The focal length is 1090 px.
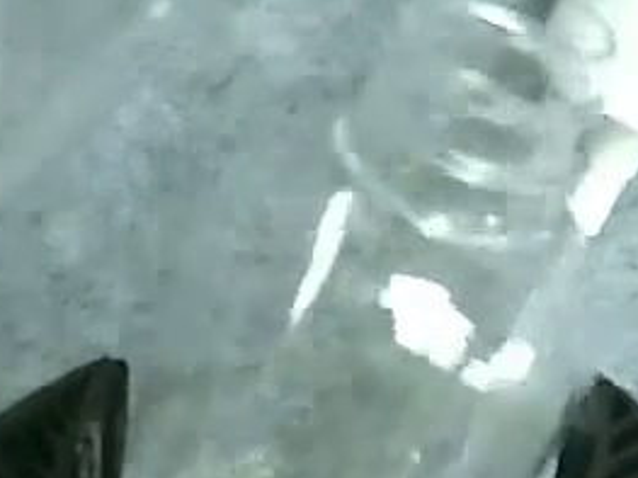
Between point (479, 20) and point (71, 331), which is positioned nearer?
point (479, 20)

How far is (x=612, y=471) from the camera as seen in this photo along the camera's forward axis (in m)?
0.109

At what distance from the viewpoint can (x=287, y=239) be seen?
0.419 ft

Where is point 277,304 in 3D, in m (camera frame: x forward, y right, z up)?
(0.133, -0.005, -0.008)

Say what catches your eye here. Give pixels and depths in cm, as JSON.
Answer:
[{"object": "open-necked bottle", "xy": [454, 192], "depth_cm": 12.0}]

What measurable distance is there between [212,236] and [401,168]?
0.024 m

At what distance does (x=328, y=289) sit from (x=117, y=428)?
30mm

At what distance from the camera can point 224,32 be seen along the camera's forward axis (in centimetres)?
11.2

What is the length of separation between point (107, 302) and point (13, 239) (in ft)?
0.046

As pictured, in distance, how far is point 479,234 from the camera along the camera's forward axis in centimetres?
12.3

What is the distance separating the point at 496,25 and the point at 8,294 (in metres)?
0.064

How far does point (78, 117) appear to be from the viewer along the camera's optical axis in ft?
0.381

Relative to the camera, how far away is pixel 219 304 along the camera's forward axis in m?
0.133

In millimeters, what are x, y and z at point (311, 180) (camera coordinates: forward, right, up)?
(123, -1, 7)

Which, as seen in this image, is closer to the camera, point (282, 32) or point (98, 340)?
point (282, 32)

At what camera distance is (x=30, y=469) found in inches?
4.13

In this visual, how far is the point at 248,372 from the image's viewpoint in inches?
5.46
